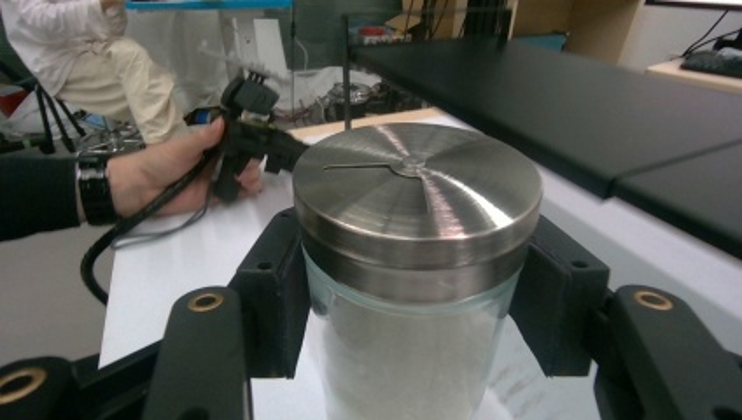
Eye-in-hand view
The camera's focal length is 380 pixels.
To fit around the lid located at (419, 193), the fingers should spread five centimetres.
